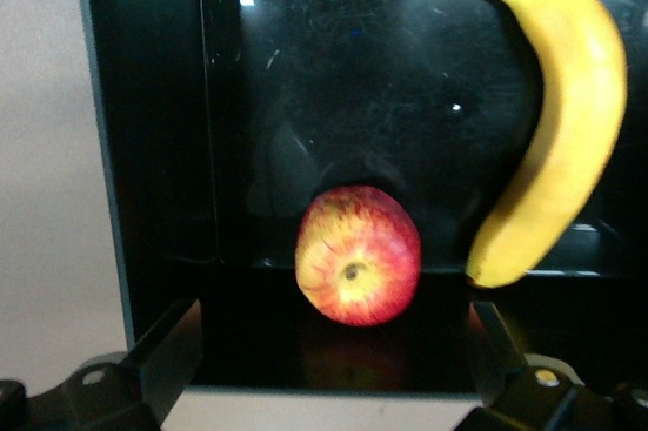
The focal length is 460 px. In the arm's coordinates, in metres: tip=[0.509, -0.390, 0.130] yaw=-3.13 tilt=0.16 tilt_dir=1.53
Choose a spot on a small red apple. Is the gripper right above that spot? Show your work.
Small red apple: at (358, 240)
Spot straight below the gripper: (344, 243)
Error right in the picture ≈ 0.007 m
Error up in the picture ≈ 0.002 m
Picture right, in the arm's axes = (cos(yaw), sin(yaw)) = (cos(-3.13), sin(-3.13)) = (-1.000, -0.012)
Picture up, in the arm's axes = (-sin(yaw), cos(yaw)) = (0.012, -1.000)
Move = error right × picture right + error up × picture up = 0.007 × (-1.000, -0.012) + 0.002 × (0.012, -1.000) = (-0.007, -0.002) m
New position = tip + move = (0.509, -0.390) + (-0.007, -0.002) = (0.502, -0.392) m
Distance to move = √((-0.007)² + (-0.002)²) = 0.007 m
Lined up (within 0.02 m)? 0.007 < 0.02, so yes
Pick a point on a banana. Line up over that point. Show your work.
Banana: at (567, 25)
Spot straight below the gripper: (344, 243)
Error right in the picture ≈ 0.114 m
Error up in the picture ≈ 0.106 m
Picture right, in the arm's axes = (cos(yaw), sin(yaw)) = (cos(-3.13), sin(-3.13)) = (-1.000, -0.012)
Picture up, in the arm's axes = (-sin(yaw), cos(yaw)) = (0.012, -1.000)
Move = error right × picture right + error up × picture up = 0.114 × (-1.000, -0.012) + 0.106 × (0.012, -1.000) = (-0.113, -0.107) m
New position = tip + move = (0.509, -0.390) + (-0.113, -0.107) = (0.396, -0.497) m
Distance to move = √((-0.113)² + (-0.107)²) = 0.156 m
Lined up before the move (within 0.02 m)? 0.156 ≥ 0.02, so no
